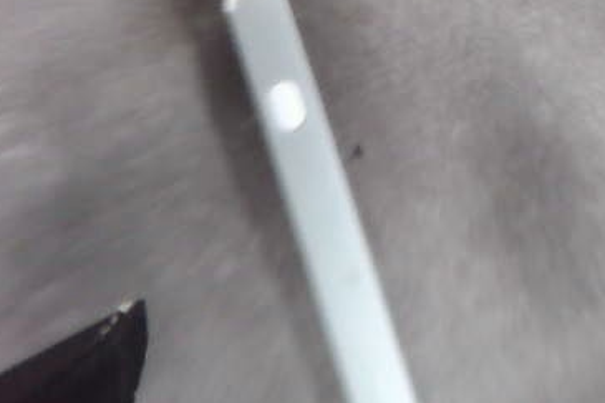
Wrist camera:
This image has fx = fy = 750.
(1) From where this photo was taken, how far away is the cup brush at (329, 241)? Report lengths in mm.
Solution: ~229mm
(2) Does the cup brush at (329, 241) lie on the left-hand or right-hand side of the gripper?
Solution: left
